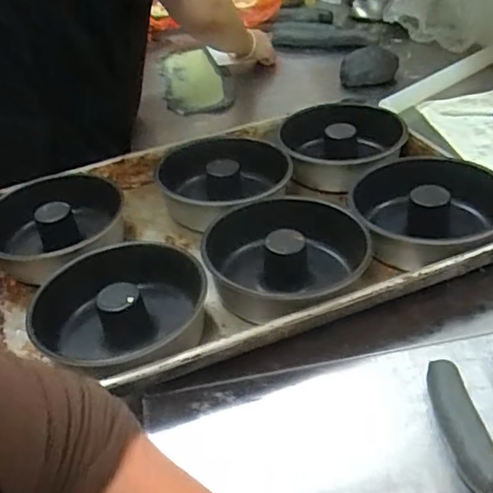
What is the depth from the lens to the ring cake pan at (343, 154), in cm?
80.2
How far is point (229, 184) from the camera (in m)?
0.73
